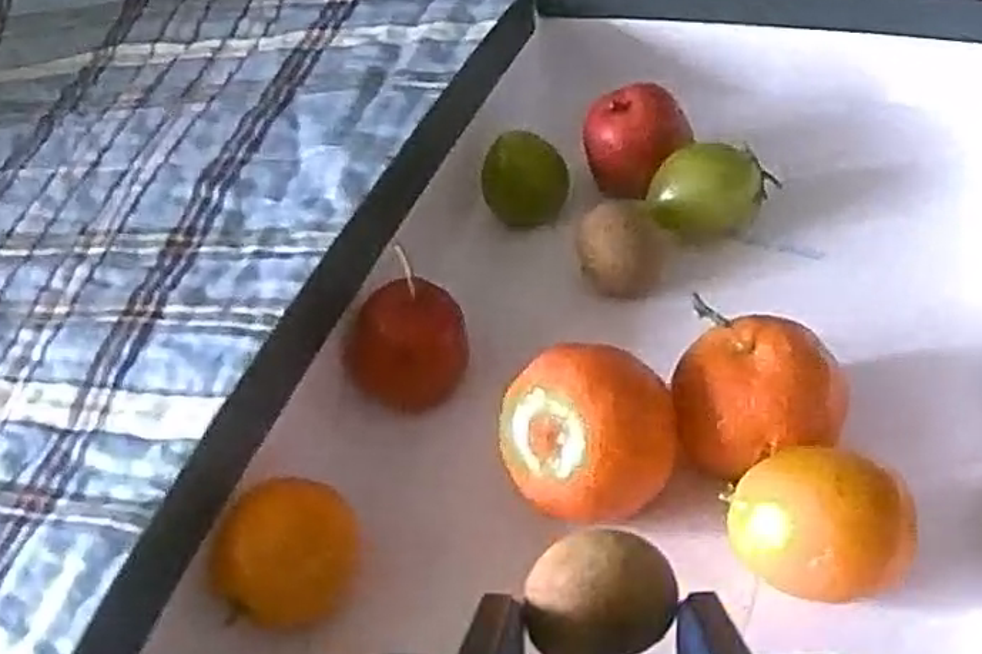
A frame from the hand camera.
If you pan a magnifier downward starting at the photo's top edge, which of the red apple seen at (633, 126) or the kiwi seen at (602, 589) does it pass over first? The red apple
If the true camera distance of the kiwi were mistakenly recorded as the distance of the red apple, would the recorded value for the red apple be too high or too low? Too low
Counting pixel rows from the top of the image, which of the kiwi or the red apple has the higher row index? The kiwi
